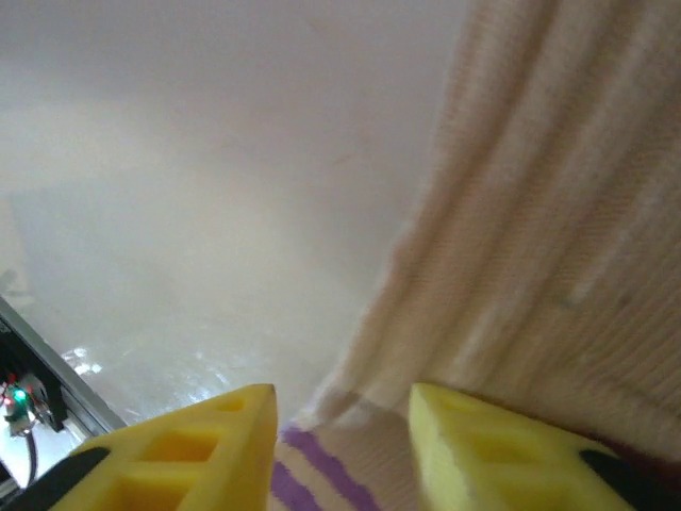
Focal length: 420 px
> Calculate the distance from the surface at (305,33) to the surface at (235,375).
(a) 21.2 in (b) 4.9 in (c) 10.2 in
(b)
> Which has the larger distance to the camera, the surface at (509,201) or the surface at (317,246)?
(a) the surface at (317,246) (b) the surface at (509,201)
(a)
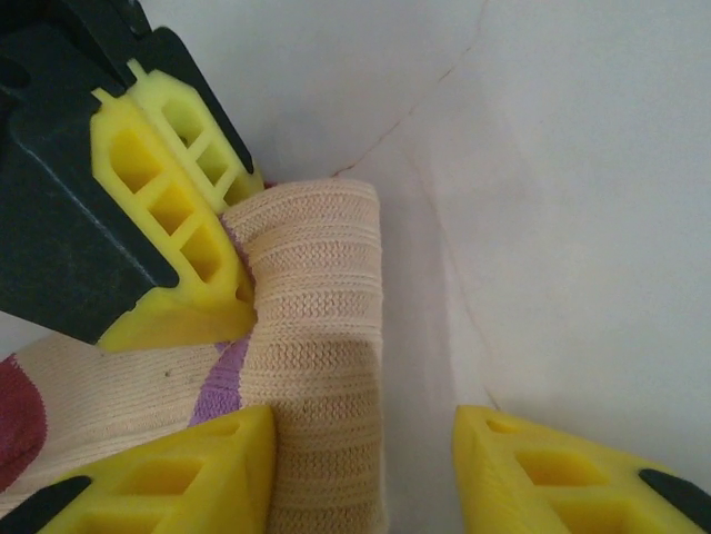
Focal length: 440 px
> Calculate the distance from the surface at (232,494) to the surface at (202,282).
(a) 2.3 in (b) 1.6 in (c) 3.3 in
(b)
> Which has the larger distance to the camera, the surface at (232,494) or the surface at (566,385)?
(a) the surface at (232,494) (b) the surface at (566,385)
(b)
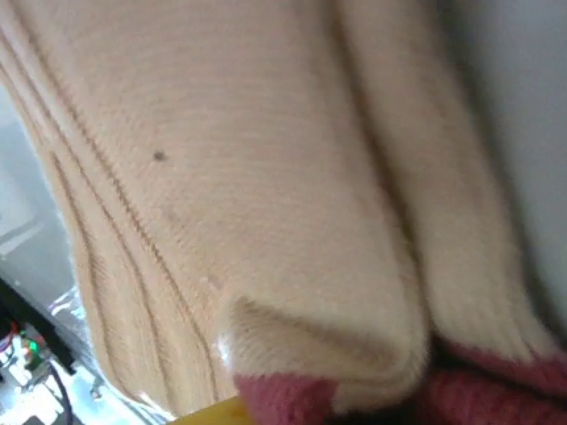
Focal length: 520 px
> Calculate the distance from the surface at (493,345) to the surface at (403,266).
0.5 in
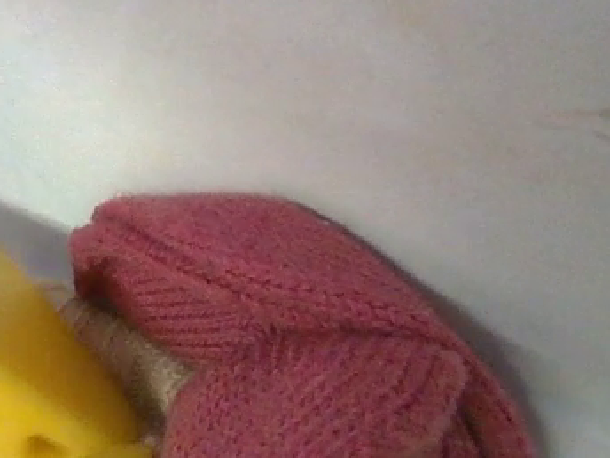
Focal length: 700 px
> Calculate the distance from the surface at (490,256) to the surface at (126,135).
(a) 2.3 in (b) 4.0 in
(a)
